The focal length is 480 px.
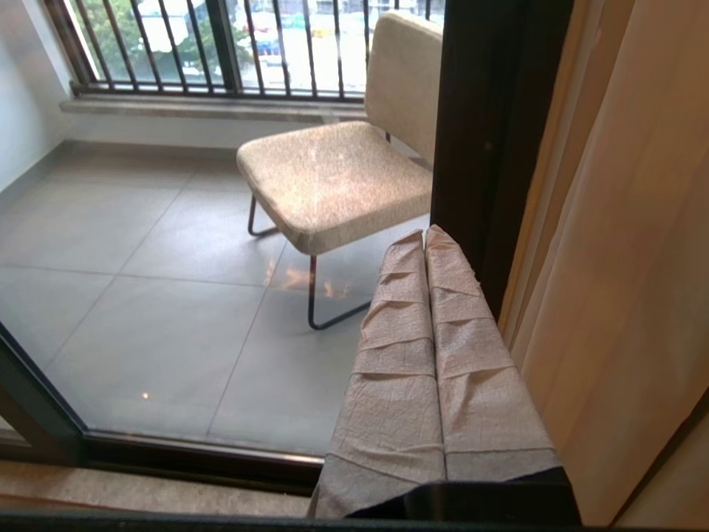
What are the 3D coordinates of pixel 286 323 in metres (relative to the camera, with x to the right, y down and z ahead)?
(-0.222, 0.192, 1.570)

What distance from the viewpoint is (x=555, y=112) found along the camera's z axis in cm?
47.6

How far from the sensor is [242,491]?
1263 millimetres

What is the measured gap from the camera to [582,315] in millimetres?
421

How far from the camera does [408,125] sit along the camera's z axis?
61.44 inches

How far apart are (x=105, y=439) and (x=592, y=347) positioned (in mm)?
1277

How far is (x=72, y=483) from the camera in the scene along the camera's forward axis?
4.163 feet

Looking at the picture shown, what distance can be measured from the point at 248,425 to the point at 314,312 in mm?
412

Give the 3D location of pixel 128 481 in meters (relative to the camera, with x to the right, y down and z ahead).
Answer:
(-0.600, 0.574, 1.283)

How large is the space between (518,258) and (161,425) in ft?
3.838

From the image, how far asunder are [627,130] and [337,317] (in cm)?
128.0

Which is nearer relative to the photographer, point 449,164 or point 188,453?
point 449,164

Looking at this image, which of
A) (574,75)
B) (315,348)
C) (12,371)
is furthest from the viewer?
(315,348)

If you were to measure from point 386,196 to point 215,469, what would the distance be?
887 millimetres

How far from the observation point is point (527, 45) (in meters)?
0.445

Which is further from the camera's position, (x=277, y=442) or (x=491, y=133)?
(x=277, y=442)

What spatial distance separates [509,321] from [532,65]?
343 mm

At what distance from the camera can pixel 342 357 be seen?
1452 mm

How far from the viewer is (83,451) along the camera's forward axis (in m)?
1.299

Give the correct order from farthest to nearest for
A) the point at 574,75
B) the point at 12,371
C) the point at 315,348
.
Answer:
the point at 315,348 → the point at 12,371 → the point at 574,75

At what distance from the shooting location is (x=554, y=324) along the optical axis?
1.464 ft

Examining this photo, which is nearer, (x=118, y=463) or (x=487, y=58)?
(x=487, y=58)

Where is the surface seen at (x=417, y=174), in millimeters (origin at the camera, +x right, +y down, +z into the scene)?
(200, -285, 1485)
